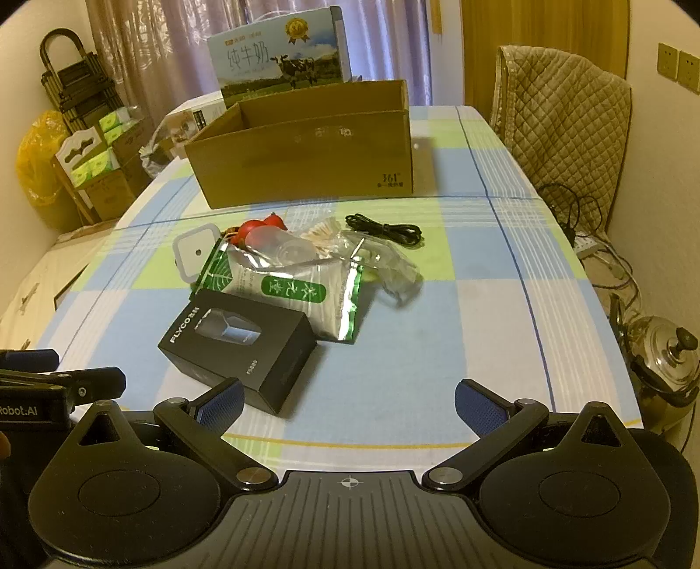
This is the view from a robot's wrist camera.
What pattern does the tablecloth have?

Plaid checks

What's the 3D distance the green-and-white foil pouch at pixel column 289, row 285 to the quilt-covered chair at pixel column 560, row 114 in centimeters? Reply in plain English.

Around 80.7 centimeters.

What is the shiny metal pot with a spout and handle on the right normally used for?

Boiling water

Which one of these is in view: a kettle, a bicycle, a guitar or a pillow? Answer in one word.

Kettle

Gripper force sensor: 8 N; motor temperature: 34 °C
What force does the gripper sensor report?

The gripper force sensor reports 8 N.

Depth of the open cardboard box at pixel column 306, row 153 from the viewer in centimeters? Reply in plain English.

Close to 41.4 centimeters.

